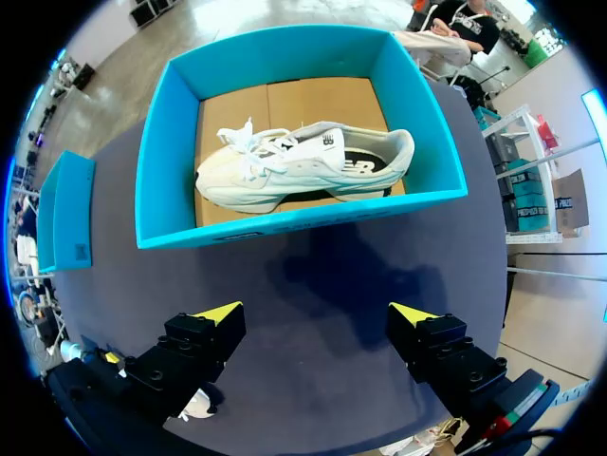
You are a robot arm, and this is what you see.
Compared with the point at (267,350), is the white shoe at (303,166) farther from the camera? No
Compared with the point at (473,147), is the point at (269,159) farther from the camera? No
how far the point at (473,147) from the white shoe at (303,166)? About 43.6cm, straight-line.
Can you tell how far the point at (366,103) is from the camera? The camera is 31.5cm from the point at (366,103).
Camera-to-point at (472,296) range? Close to 31.9cm.
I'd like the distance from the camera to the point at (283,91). I'd say 30.5cm.
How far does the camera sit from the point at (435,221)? Looks like 31.7cm.
